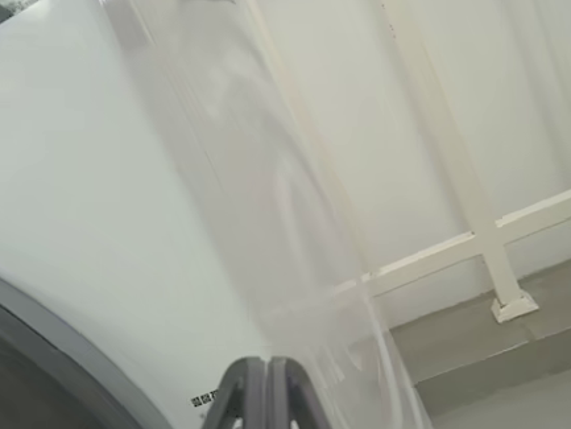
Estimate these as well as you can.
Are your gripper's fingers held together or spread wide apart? Held together
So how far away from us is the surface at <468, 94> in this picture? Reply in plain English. Looks like 107.2 cm.
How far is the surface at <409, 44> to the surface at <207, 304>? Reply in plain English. They're about 82.2 cm apart.
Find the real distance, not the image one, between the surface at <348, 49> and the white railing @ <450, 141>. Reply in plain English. Roughly 21.5 cm in a straight line.
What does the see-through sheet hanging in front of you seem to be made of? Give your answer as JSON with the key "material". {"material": "plastic"}
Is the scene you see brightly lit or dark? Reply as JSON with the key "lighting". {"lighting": "bright"}
